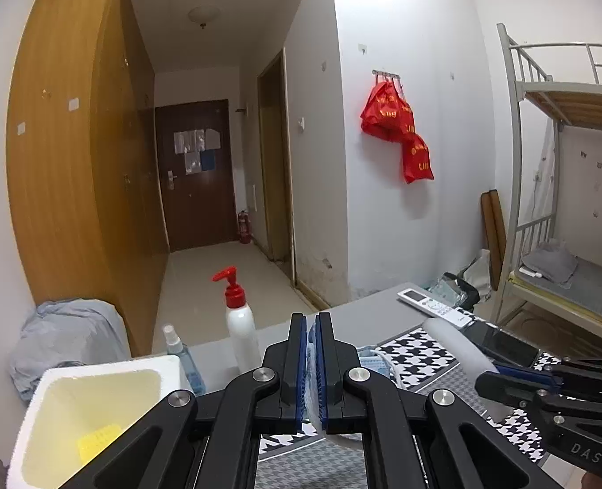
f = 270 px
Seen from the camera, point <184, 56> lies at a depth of 258 cm.
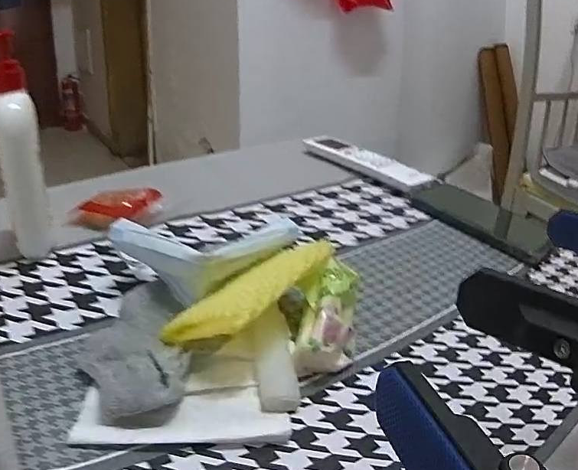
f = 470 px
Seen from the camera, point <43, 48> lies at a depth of 318 cm.
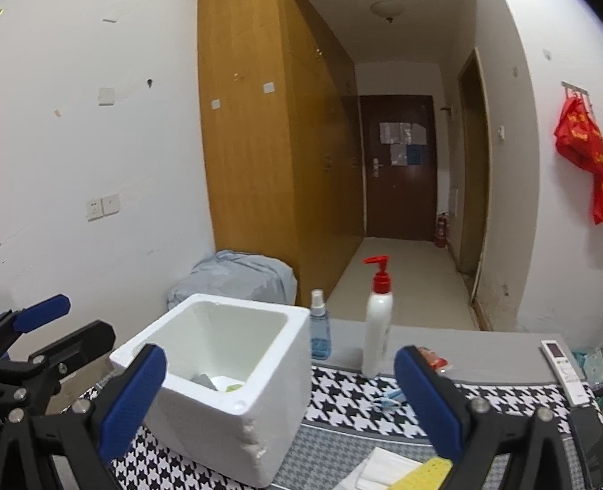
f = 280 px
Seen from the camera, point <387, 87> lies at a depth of 324 cm.
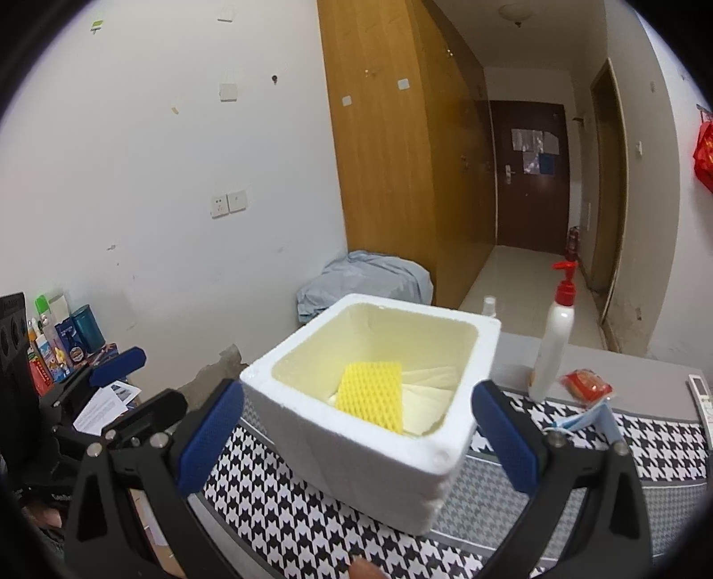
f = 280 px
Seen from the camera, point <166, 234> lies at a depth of 82 cm.
